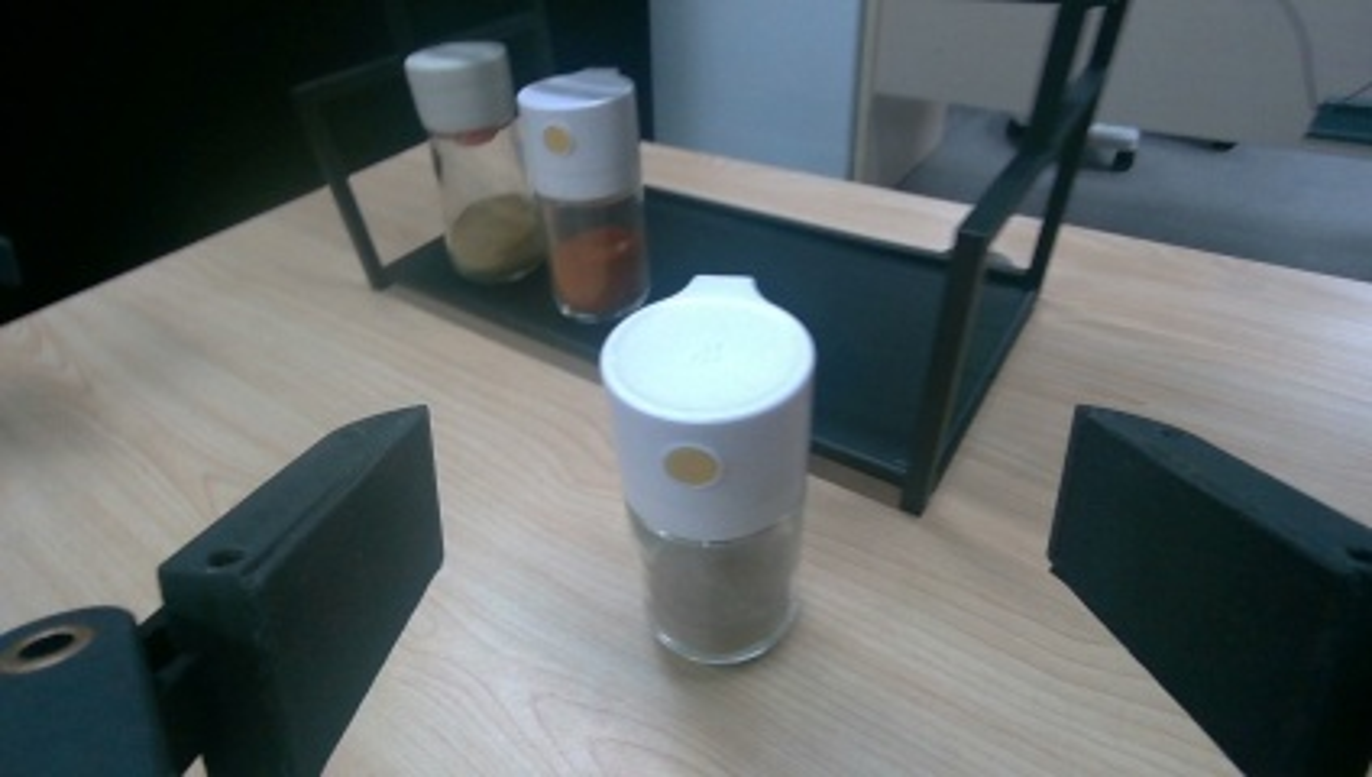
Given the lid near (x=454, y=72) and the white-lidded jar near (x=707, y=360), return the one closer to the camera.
The white-lidded jar is nearer the lens.

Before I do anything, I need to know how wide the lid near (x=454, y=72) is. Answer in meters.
0.059 m, roughly.

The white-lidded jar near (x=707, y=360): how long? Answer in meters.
It's 0.137 m long.

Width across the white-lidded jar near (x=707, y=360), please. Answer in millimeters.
Roughly 54 mm.

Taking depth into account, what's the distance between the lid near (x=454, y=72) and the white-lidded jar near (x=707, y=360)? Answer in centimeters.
The distance is about 28.9 cm.

